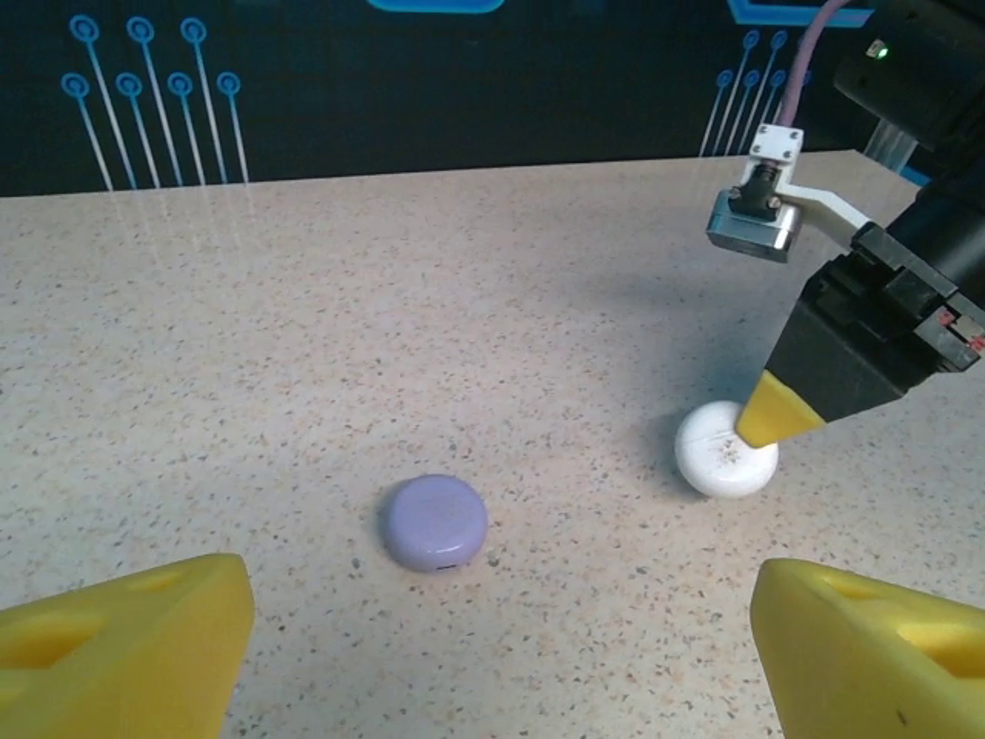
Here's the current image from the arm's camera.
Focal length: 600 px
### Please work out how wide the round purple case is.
roughly 1.9 inches

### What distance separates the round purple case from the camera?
roughly 10.9 inches

